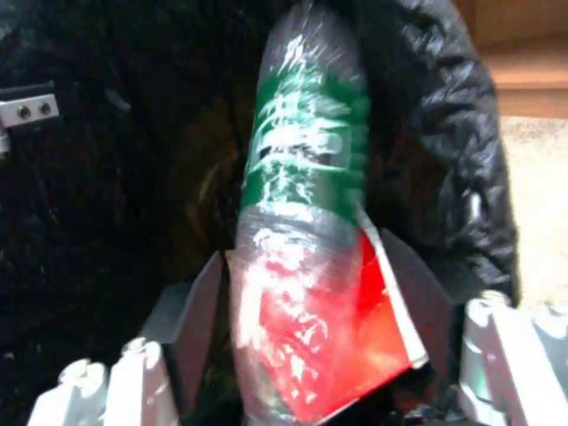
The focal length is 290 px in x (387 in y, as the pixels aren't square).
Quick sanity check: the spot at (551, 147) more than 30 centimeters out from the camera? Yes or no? yes
